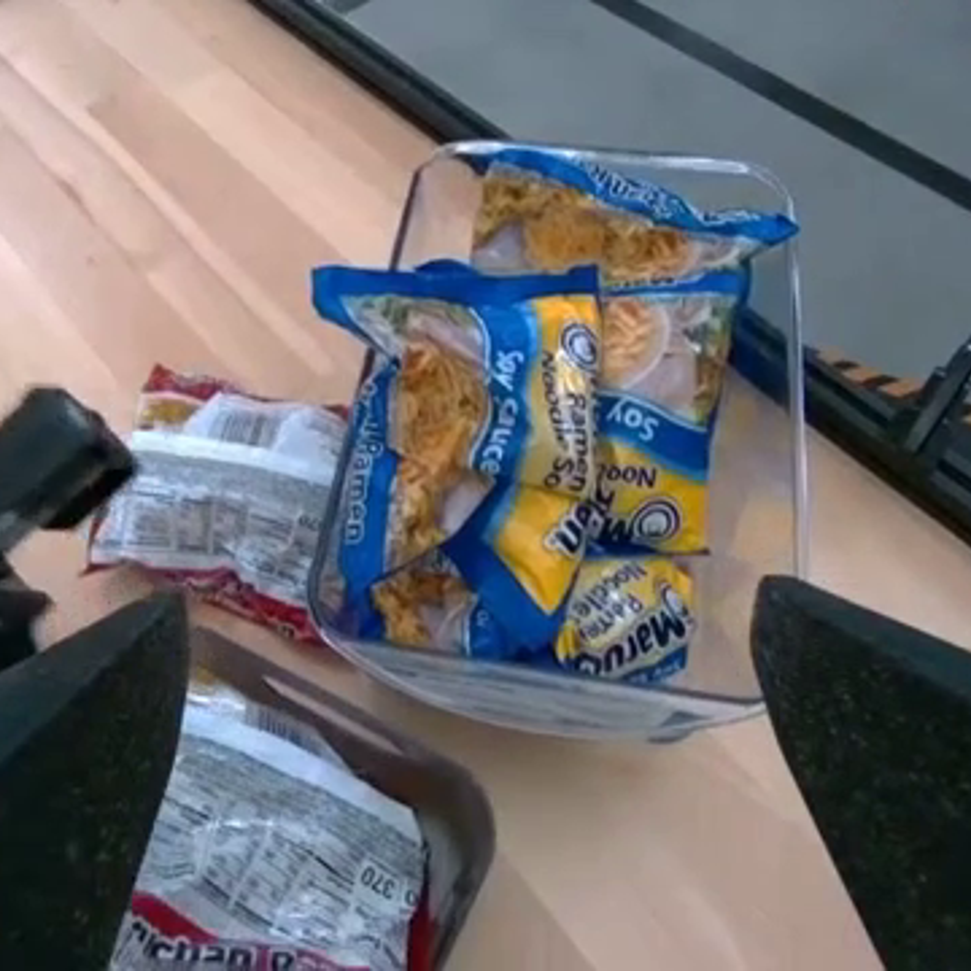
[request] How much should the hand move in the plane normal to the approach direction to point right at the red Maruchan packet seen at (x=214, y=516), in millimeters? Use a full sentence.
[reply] The in-plane displacement from the gripper axis to the red Maruchan packet seen at (x=214, y=516) amounts to 85mm to the left and 87mm down.
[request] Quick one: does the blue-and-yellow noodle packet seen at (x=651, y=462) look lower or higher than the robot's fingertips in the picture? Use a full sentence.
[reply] In the picture, the blue-and-yellow noodle packet seen at (x=651, y=462) appears higher than the robot's fingertips.
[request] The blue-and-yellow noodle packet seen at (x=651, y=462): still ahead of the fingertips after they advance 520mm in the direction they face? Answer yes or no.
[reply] no
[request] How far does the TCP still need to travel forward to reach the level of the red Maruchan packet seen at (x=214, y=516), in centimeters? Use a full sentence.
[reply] The gripper's remaining advance to be level with the red Maruchan packet seen at (x=214, y=516) is 24.5cm.
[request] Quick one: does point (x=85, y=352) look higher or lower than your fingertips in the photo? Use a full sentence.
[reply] In the photo, point (x=85, y=352) appears higher than the fingertips.
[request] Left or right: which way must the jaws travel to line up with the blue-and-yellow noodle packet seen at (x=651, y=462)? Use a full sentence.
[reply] To line up with the blue-and-yellow noodle packet seen at (x=651, y=462), the gripper must shift right.
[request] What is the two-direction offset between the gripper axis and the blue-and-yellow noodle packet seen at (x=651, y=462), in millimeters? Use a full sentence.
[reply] The alignment correction needed for the blue-and-yellow noodle packet seen at (x=651, y=462) in the gripper's frame is 85mm to the right and 50mm down.
